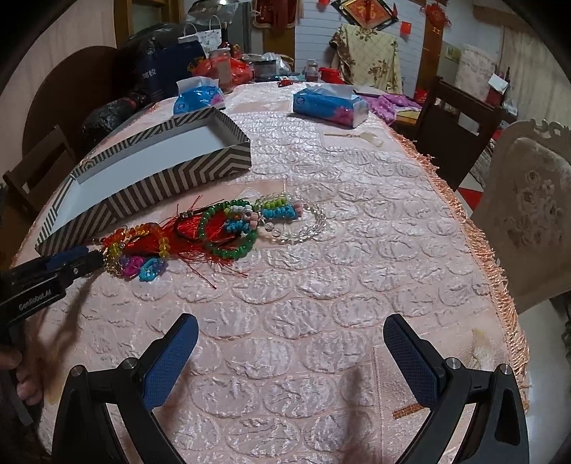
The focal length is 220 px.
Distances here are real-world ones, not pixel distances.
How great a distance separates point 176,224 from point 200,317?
9.2 cm

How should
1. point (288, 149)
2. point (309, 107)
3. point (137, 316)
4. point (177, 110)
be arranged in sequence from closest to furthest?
point (137, 316) < point (288, 149) < point (309, 107) < point (177, 110)

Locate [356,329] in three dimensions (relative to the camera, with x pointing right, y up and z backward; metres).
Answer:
(0.047, -0.052, -0.139)

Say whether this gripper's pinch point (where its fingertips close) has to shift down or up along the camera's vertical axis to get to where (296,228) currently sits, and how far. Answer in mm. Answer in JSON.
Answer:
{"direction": "up", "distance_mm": 59}

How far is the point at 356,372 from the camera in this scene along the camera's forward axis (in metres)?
0.121

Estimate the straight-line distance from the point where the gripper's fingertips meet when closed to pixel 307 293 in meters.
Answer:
0.031

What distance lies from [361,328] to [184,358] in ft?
0.368

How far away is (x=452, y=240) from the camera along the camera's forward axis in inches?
7.33

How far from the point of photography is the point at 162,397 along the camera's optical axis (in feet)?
0.207

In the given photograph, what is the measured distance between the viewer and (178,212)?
0.689ft

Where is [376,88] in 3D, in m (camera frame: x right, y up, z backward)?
(1.140, 2.108, -2.055)

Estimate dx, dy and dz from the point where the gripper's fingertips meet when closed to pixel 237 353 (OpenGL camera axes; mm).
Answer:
(-33, -28, 0)

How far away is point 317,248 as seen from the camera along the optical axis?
0.181m

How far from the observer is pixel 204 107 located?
0.420 meters

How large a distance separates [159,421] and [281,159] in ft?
0.990

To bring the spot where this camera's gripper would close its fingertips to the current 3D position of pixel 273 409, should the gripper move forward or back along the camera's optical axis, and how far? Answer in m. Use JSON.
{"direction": "back", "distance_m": 0.021}

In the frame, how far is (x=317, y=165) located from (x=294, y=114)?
22.9cm

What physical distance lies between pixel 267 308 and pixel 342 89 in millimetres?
404

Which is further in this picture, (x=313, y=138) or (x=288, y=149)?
(x=313, y=138)

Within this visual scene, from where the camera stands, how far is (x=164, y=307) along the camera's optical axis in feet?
0.482

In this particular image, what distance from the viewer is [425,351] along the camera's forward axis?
0.070 m

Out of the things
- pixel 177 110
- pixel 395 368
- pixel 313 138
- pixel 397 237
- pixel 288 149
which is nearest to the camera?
pixel 395 368

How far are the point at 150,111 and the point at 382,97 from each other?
2217 millimetres

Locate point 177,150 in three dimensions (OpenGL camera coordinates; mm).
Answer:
(-182, 172, -303)

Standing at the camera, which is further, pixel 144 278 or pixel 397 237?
pixel 397 237

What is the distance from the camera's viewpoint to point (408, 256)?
0.175m

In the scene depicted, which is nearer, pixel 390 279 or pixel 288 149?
pixel 390 279
